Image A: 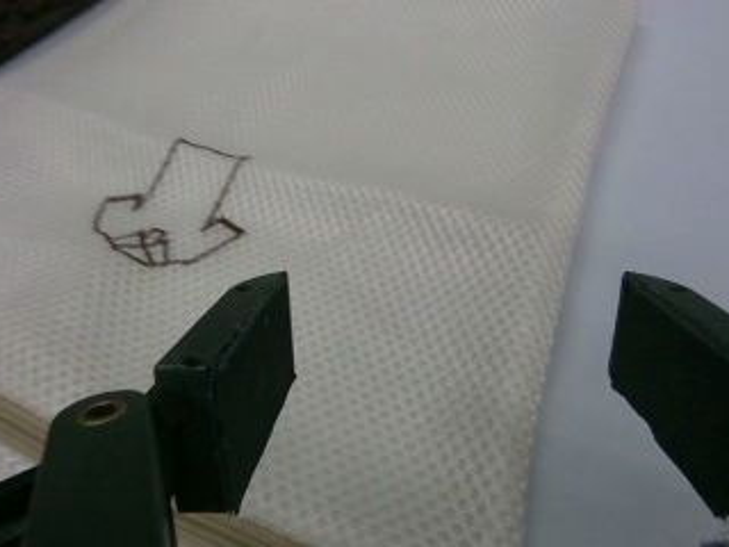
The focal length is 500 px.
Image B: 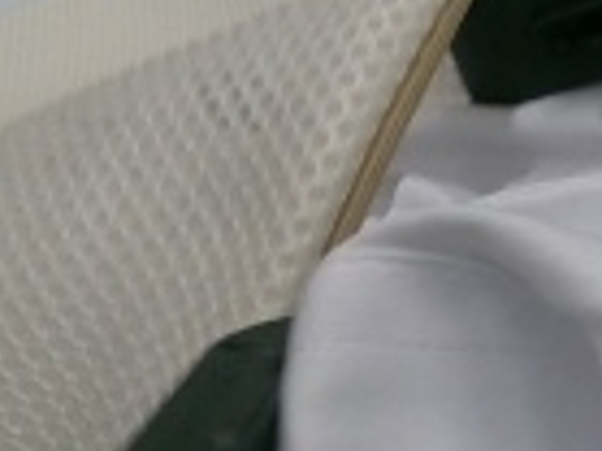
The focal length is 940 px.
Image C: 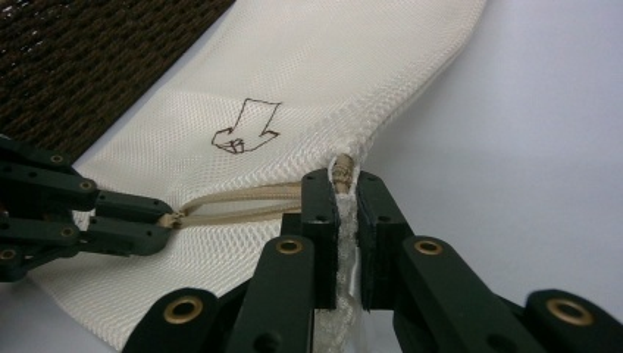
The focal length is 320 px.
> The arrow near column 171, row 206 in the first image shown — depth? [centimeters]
20.3 centimeters.
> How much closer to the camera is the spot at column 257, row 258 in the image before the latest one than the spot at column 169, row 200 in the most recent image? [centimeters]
7.2 centimeters.
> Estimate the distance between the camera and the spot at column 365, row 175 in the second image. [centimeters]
14.7 centimeters.
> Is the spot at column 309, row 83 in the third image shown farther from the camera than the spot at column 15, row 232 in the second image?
Yes.
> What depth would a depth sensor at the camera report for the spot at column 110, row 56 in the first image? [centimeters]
28.3 centimeters.
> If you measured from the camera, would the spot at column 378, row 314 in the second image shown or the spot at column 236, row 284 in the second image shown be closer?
The spot at column 378, row 314 in the second image shown.
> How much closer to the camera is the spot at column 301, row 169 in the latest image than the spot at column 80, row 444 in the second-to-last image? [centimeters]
2.5 centimeters.
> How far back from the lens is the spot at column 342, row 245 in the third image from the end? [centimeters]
18.1 centimeters.
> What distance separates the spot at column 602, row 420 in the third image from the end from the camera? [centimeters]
13.5 centimeters.
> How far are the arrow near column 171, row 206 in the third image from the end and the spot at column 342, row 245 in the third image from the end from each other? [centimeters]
7.4 centimeters.
